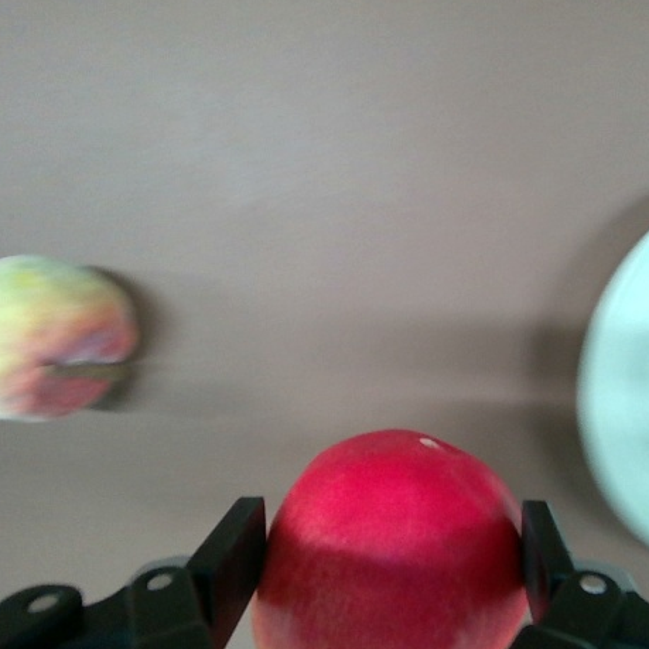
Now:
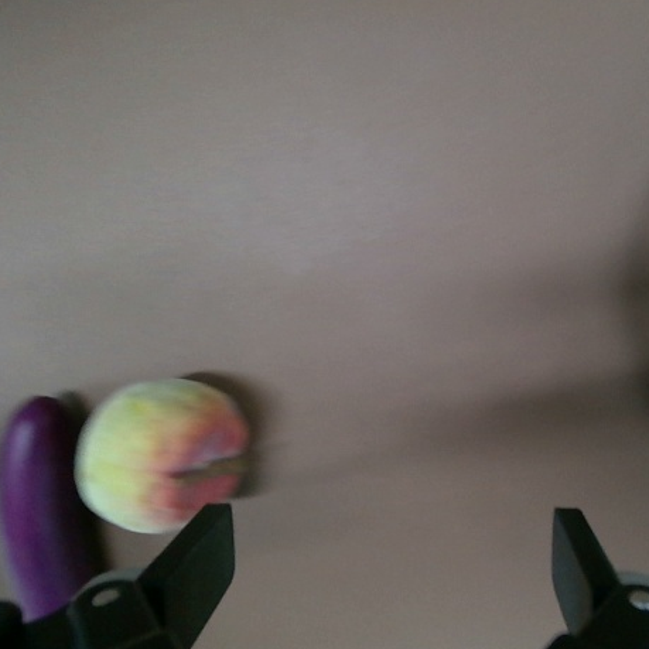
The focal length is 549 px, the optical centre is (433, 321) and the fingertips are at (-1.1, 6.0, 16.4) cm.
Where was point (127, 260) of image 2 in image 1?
[59, 126]
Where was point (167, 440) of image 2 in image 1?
[44, 324]
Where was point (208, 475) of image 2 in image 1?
[78, 374]
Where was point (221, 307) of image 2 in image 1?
[148, 208]
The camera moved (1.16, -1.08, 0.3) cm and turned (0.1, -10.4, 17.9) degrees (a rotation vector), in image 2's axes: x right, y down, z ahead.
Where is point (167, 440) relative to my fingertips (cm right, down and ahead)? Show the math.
In image 1: (44, 324)
Lens distortion: small
With the camera's turn undone = (44, 324) rotated by (-0.1, 10.4, -17.9) degrees = (194, 418)
Disparity in x = 194 − 167 = 27 px
Pixels from centre = 194 − 433 = -239 px
Depth = (focal length × move right − pixels from centre × move ahead) ÷ disparity = (549 × 1.16 − (-239) × 0.3) ÷ 27 = (636.84 − (-71.7)) ÷ 27 = 708.54 ÷ 27 = 26.2 cm
Right of the camera ≈ -12.9 cm
Down from the camera ≈ 5.8 cm
From the fingertips = (right, down, depth) − fingertips = (-12.9, 5.8, 26.2) − (-1.1, 6.0, 16.4) = (-11.8, -0.2, 9.8) cm
If I closed now, would that point be between the fingertips? no
